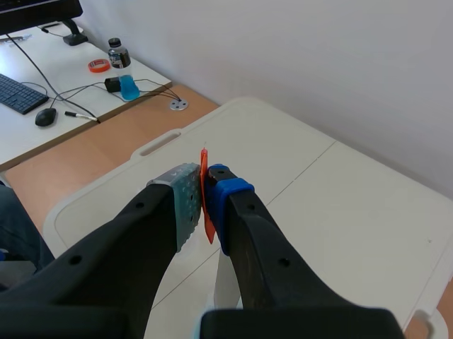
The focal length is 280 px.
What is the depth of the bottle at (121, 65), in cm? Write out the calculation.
Actual size ≈ 22.4 cm
Edges: (114, 38), (131, 99)
Apparent size = √((131 - 114)² + (99 - 38)²) = 63 px
Depth = focal length · actual size / apparent size = 280 · 22.4 / 63 = 99.6 cm
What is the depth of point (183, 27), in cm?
93.3
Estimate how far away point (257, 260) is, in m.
0.067
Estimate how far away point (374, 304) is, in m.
0.374
